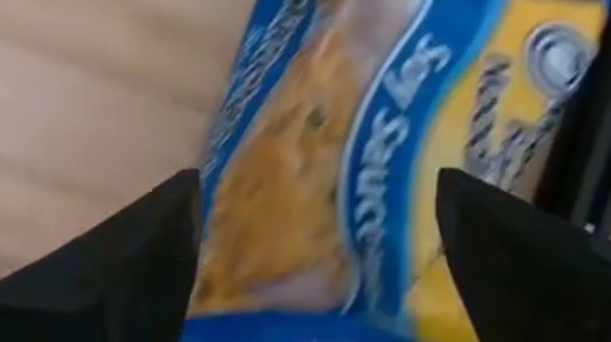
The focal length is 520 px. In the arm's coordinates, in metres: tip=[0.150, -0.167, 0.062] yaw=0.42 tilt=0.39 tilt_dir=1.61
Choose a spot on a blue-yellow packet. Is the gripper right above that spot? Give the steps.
Blue-yellow packet: at (384, 128)
Where the gripper would land: (301, 172)
Error right in the image ~ 0.021 m
Error up in the image ~ 0.012 m
Image right, in the arm's axes = (cos(yaw), sin(yaw)) = (cos(0.42), sin(0.42)) = (0.913, 0.408)
Image up, in the arm's axes = (-sin(yaw), cos(yaw)) = (-0.408, 0.913)
Move = error right * image right + error up * image up = 0.021 * (0.913, 0.408) + 0.012 * (-0.408, 0.913) = (0.014, 0.020) m
Goal = tip + move = (0.150, -0.167) + (0.014, 0.020) = (0.164, -0.147) m
Distance to move = sqrt(0.014**2 + 0.020**2) = 0.024 m
Lined up (within 0.02 m)? 0.024 >= 0.02, so no
